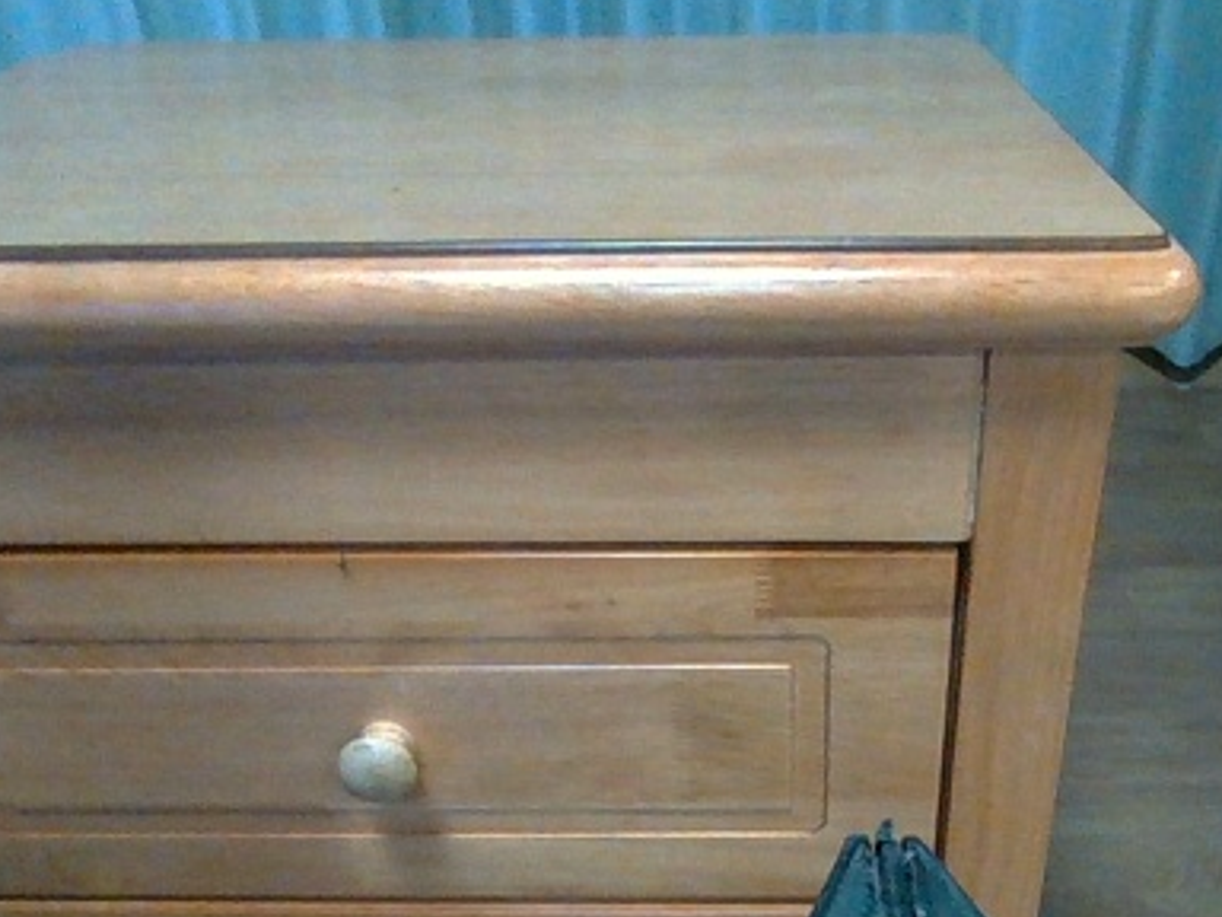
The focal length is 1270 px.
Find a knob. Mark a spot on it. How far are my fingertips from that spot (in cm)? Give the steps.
Where the fingertips would meet: at (848, 867), depth: about 10.0 cm
Knob: at (377, 765), depth: about 41.4 cm
Ahead = object depth - fingertip depth = 41.4 - 10.0 = 31.4 cm
Right of the fingertips: about -12.9 cm
Down from the fingertips: about 3.8 cm
Straight-line distance = sqrt(ahead^2 + right^2 + down^2) = sqrt(31.4^2 + (-12.9)^2 + 3.8^2) = 34.2 cm
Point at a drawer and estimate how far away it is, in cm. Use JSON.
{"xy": [434, 724], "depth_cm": 42.5}
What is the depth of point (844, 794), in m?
0.442
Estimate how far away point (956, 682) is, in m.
0.419
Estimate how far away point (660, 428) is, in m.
0.369
